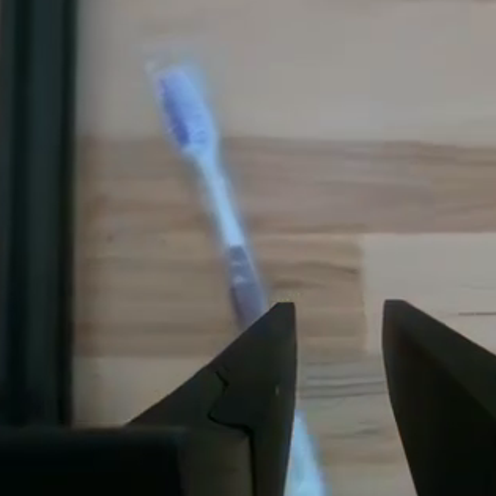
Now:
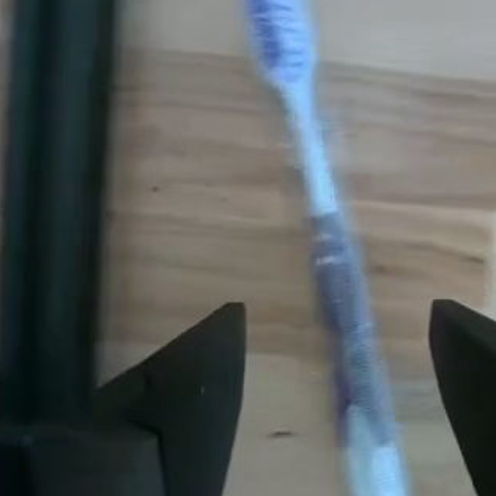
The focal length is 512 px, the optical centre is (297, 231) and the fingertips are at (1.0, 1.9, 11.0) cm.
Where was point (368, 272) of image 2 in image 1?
[269, 288]
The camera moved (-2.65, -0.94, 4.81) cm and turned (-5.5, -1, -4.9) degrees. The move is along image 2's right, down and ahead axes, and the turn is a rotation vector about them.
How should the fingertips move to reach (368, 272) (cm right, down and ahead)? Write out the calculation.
Same point in image 1: (269, 288)
Lens distortion: small
Without the rotation = (269, 288) rotated by (5.5, 1, 4.9) degrees = (275, 236)
Disparity in x = 275 − 368 = -93 px
Pixels from centre = 275 − 297 = -22 px
Depth = (focal length × move right − pixels from centre × move ahead) / disparity = (512 × (-2.65) − (-22) × 4.81) / (-93) = (-1356.8 − (-105.82)) / (-93) = -1250.98 / (-93) = 13.5 cm
Right of the camera = (x − centre x) × depth / focal length = (368 − 297) × 13.5 / 512 = 1.9 cm
Down from the camera = (y − centre y) × depth / focal length = (272 − 231) × 13.5 / 512 = 1.1 cm
Offset = (right, down, depth) − fingertips = (1.9, 1.1, 13.5) − (1.0, 1.9, 11.0) = (0.9, -0.8, 2.5) cm
Would closing now pinch that exact spot? no
